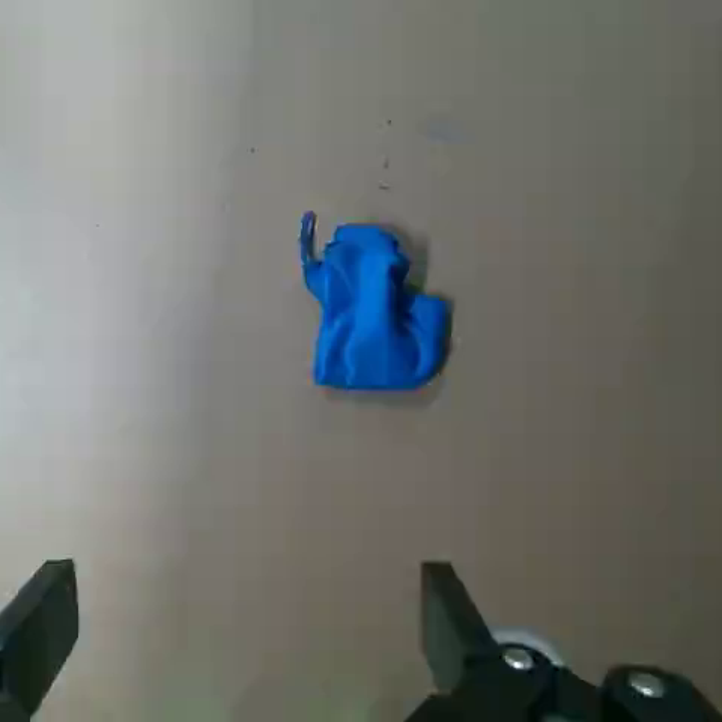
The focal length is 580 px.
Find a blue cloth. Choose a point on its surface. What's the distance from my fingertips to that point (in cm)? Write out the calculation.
Where the fingertips would meet: pixel (252, 567), depth ≈ 15.6 cm
Blue cloth: pixel (384, 331), depth ≈ 50.4 cm
Forward = object depth - fingertip depth = 50.4 - 15.6 = 34.8 cm
Right of the fingertips ≈ 9.5 cm
Down from the fingertips ≈ -8.2 cm
Total distance = sqrt(forward^2 + right^2 + down^2) = sqrt(34.8^2 + 9.5^2 + (-8.2)^2) = 37.0 cm
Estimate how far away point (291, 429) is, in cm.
55.7
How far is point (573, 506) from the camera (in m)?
0.56
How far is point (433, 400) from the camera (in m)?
0.55
